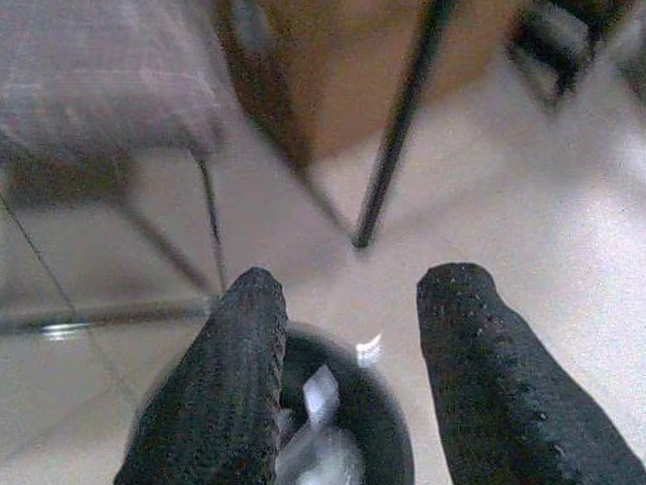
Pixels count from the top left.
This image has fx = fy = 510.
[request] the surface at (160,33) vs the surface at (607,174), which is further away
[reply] the surface at (607,174)
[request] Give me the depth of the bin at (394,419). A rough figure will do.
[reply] approx. 443 millimeters
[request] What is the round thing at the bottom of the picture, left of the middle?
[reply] It is a black bin with some pale, crumpled-looking litter inside.
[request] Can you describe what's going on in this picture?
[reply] Two dark, textured gripper fingers reach down over a pale, glossy tiled floor, with a round black bin beneath the left one. Around them are a grey fabric-covered seat, a thin dark leg and a brown panel. The picture is grainy and somewhat blurred.
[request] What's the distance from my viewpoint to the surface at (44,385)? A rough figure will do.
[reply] approx. 627 millimeters
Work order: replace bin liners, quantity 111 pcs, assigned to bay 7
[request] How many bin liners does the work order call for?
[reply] 111 pcs
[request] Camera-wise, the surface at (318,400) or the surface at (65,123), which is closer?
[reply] the surface at (65,123)
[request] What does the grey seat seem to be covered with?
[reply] It seems to be covered in woven fabric.
